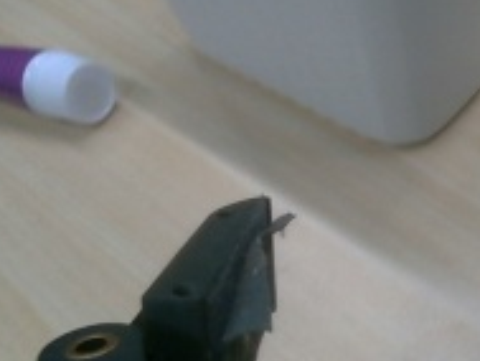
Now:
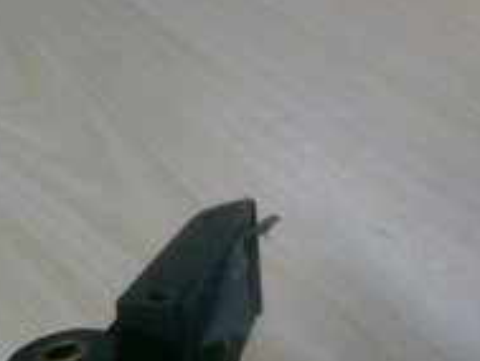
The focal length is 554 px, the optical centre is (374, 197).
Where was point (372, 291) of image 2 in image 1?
out of view
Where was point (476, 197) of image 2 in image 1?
out of view
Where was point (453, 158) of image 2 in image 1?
out of view
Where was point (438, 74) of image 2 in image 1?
out of view
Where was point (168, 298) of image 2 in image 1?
on the gripper
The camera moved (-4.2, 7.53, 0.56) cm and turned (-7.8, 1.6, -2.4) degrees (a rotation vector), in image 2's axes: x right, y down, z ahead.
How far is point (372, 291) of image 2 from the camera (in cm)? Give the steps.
Same point in image 1: out of view, so can't triangulate
Depth by eye ≈ 13.1 cm
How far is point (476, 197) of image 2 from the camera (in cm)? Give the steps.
Same point in image 1: out of view, so can't triangulate
Depth by eye ≈ 14.0 cm
